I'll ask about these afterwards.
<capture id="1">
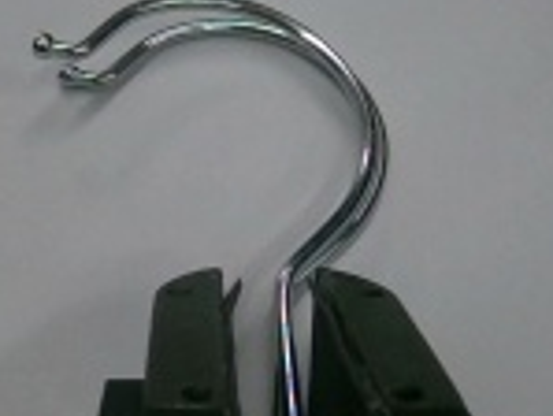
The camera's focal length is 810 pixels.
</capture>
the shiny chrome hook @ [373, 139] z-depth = 13 centimetres.
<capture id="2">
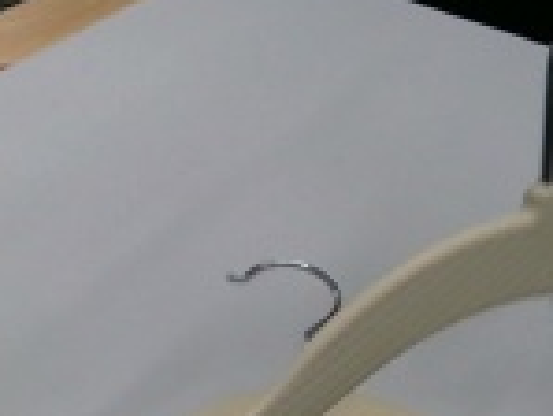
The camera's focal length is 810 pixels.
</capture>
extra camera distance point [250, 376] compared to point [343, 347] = 18 centimetres.
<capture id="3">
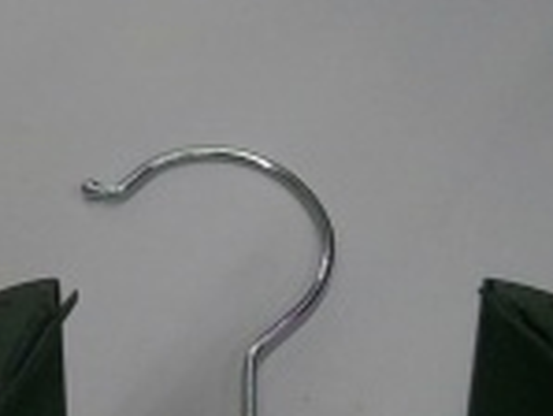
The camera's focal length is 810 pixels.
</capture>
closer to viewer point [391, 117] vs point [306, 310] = Point [306, 310].
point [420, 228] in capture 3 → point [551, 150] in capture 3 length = 4 centimetres.
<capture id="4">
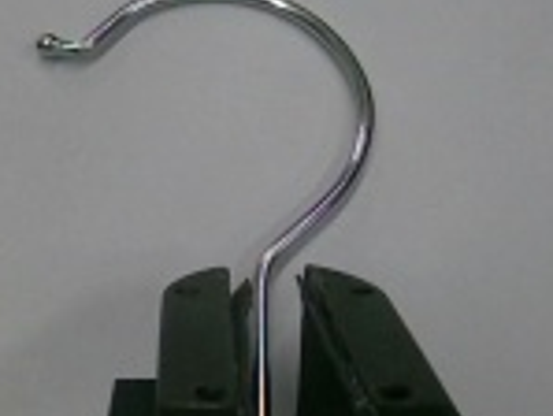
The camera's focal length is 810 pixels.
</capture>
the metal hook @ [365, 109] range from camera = 13 centimetres.
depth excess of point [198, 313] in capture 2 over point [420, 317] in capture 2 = 20 centimetres.
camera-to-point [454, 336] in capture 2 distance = 36 centimetres.
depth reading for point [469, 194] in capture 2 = 45 centimetres.
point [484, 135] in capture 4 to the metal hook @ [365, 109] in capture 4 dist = 2 centimetres.
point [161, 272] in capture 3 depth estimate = 16 centimetres.
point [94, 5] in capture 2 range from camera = 63 centimetres.
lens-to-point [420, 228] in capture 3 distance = 18 centimetres.
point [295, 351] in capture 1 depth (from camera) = 10 centimetres.
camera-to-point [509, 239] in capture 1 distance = 13 centimetres.
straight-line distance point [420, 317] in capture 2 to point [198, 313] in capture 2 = 21 centimetres.
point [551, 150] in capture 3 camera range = 19 centimetres.
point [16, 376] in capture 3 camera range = 7 centimetres.
